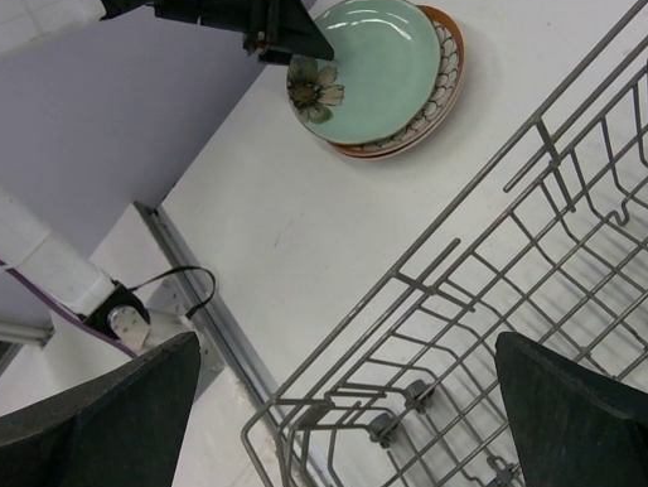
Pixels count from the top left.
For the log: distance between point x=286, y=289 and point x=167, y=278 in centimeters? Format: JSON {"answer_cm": 23.4}
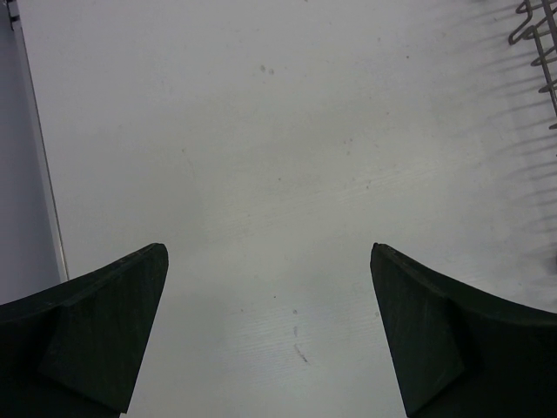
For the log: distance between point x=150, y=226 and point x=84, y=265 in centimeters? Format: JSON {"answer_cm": 9.7}
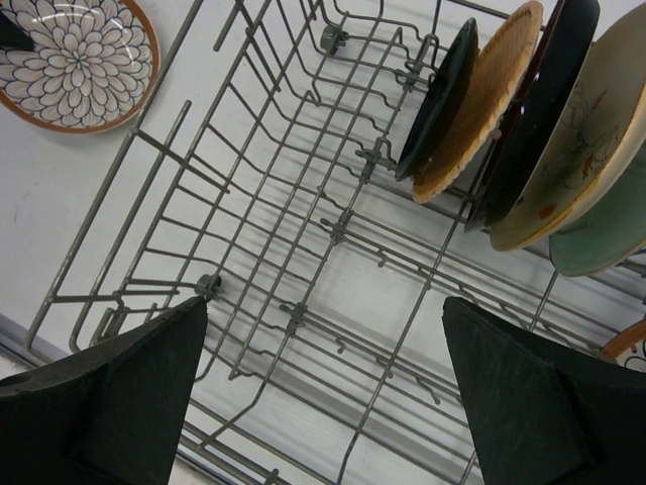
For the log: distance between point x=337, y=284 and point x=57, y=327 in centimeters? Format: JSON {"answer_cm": 36.1}
